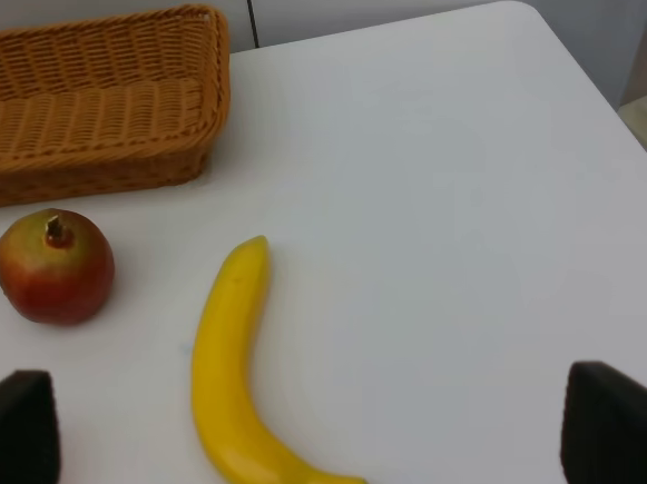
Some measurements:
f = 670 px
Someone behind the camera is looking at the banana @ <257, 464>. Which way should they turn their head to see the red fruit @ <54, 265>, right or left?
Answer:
left
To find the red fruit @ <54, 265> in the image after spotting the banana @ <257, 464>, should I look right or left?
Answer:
left
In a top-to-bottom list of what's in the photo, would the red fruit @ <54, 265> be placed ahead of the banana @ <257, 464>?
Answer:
yes
